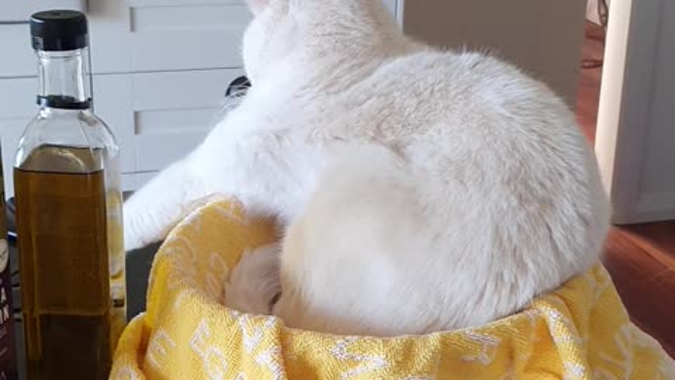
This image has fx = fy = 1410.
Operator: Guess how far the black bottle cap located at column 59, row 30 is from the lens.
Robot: 80.0 centimeters
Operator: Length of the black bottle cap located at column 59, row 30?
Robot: 3.2 centimeters
